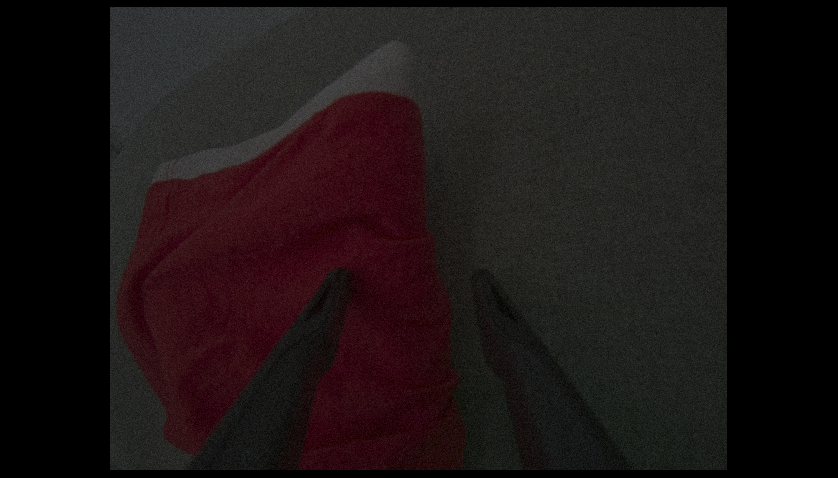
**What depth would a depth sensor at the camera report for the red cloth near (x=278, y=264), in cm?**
I'd say 12cm.

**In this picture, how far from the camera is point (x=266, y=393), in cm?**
The camera is 6cm from point (x=266, y=393).

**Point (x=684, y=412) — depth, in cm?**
Estimated at 9cm.

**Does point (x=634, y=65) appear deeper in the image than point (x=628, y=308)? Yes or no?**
yes

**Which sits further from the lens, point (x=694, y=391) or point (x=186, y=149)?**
I'd go with point (x=186, y=149).

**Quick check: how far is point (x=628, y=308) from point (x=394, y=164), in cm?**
Close to 9cm.

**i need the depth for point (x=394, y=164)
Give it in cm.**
Looks like 10cm.

